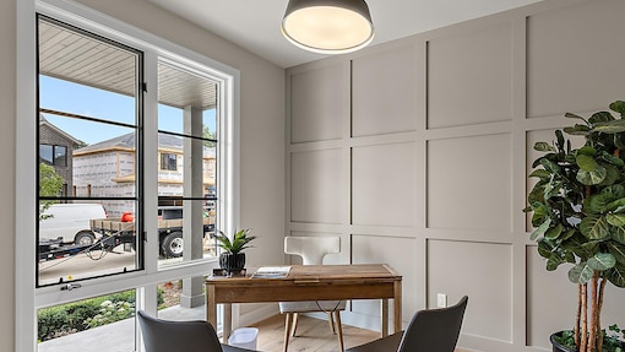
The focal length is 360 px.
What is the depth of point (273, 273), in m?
2.368
